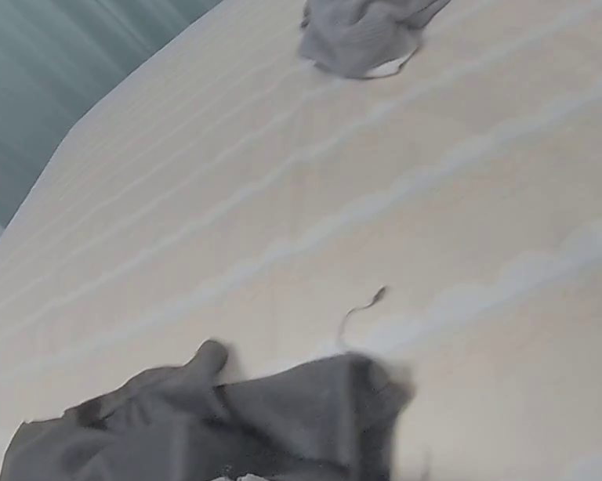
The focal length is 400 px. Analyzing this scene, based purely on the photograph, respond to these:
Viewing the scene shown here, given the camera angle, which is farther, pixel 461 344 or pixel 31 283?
pixel 31 283

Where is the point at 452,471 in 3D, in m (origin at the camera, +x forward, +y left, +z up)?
(0.121, -0.053, -0.075)

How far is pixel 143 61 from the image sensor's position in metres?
1.507

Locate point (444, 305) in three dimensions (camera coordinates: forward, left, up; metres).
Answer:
(0.161, -0.058, -0.025)

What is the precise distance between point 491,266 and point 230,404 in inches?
4.67

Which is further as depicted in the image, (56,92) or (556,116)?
(56,92)

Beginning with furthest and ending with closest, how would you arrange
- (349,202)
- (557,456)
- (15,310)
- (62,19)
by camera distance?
(62,19) → (15,310) → (349,202) → (557,456)

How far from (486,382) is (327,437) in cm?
5.9

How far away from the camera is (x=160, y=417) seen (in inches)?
7.24

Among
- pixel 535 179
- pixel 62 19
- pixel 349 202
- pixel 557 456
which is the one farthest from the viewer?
pixel 62 19

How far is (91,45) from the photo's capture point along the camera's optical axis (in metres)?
1.434

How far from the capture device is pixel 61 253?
18.92 inches

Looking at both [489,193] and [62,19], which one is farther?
[62,19]

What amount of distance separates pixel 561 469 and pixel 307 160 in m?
0.226

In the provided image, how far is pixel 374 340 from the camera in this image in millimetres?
168

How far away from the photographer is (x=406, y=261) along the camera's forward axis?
0.605 feet

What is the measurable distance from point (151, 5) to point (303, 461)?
5.383ft

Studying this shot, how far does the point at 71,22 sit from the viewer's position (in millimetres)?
1349

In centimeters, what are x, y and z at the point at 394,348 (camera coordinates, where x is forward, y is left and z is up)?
(16.1, -3.9, -4.3)

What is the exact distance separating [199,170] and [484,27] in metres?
0.263

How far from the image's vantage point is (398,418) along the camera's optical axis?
143 mm

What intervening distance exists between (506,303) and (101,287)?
12.84 inches

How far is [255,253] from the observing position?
0.811ft
